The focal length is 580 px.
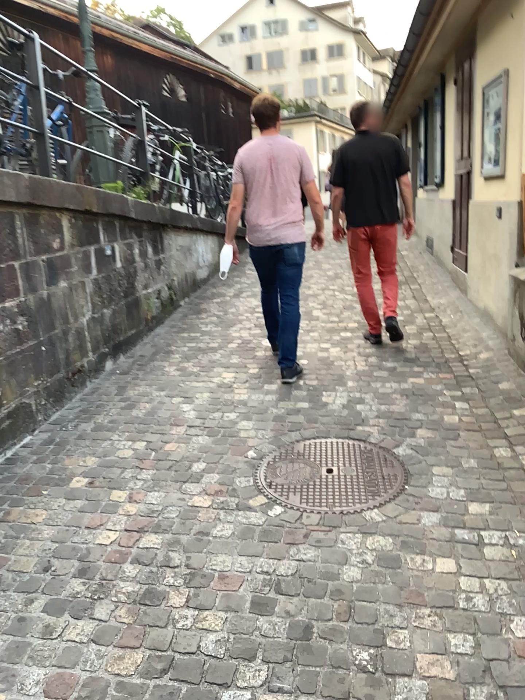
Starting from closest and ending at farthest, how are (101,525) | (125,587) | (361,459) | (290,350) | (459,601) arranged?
(459,601)
(125,587)
(101,525)
(361,459)
(290,350)

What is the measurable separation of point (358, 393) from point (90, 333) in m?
1.96

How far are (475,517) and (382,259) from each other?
8.09 feet

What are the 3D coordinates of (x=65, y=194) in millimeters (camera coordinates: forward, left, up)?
(3777, 1280, 995)

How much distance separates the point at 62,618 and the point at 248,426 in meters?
1.57

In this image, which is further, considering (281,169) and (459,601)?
(281,169)

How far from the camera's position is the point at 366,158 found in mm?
4262

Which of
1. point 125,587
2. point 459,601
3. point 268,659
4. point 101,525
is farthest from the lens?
point 101,525

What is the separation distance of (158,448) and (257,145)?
6.75 ft

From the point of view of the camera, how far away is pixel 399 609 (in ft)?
6.40

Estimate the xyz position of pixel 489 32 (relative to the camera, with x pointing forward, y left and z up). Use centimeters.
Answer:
(452, -175, 244)

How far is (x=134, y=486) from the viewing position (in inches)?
110

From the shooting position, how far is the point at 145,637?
1.90m

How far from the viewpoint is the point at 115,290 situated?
4734mm

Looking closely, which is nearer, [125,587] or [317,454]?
[125,587]

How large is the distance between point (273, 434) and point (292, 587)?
1.24 metres

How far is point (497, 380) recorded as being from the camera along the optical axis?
378cm

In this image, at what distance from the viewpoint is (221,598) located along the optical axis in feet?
6.72

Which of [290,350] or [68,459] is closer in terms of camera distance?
[68,459]

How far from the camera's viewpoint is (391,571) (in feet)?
6.98

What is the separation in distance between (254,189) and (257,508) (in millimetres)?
2131

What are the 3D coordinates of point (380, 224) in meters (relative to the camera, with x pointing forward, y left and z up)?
(4.44, -0.89, 0.94)

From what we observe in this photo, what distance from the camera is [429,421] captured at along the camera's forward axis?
10.8 ft
